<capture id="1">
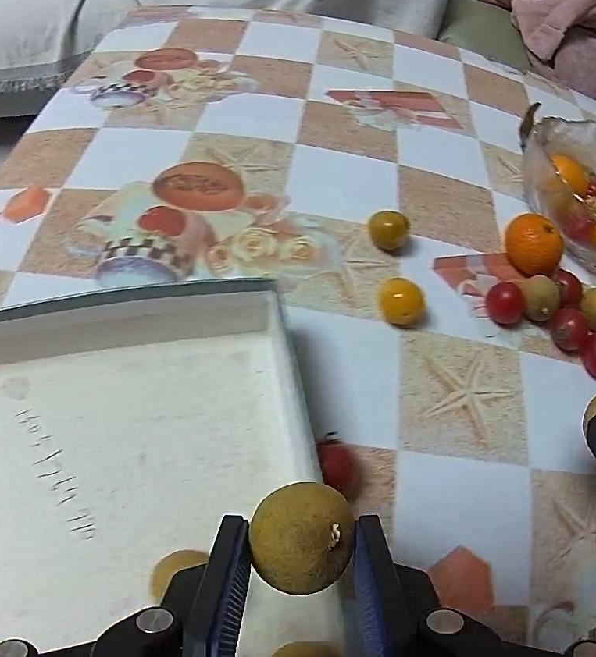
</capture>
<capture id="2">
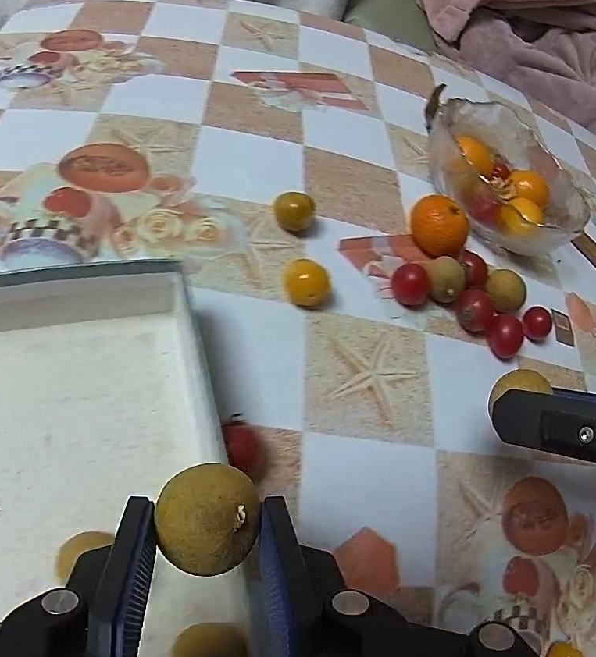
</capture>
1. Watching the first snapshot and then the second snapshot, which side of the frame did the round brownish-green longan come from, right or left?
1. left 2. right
2
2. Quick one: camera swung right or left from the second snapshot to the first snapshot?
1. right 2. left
2
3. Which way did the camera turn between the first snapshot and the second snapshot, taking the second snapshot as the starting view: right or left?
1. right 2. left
2
